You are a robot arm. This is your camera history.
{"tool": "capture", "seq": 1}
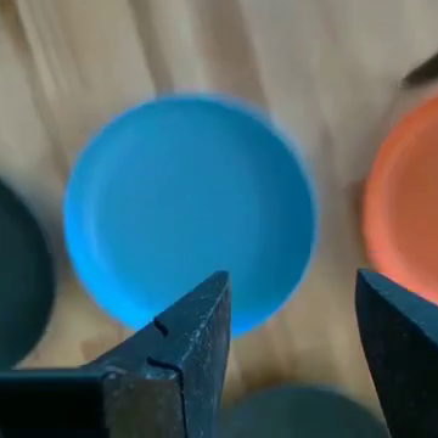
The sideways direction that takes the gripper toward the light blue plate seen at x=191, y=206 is left.
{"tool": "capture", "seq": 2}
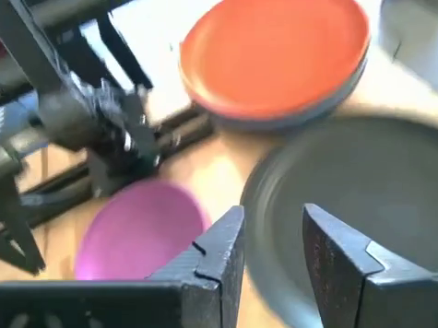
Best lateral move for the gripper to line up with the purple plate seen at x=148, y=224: left.
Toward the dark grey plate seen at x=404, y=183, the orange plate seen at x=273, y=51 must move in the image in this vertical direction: down.
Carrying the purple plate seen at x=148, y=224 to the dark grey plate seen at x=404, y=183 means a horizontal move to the right in the frame.
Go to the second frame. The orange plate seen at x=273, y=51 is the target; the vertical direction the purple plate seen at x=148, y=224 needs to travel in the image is up.
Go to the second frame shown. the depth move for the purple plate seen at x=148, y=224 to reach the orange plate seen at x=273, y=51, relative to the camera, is closer
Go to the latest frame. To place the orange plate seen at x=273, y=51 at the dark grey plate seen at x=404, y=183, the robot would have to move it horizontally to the right in the image.
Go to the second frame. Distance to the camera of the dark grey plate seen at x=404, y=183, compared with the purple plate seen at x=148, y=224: closer.
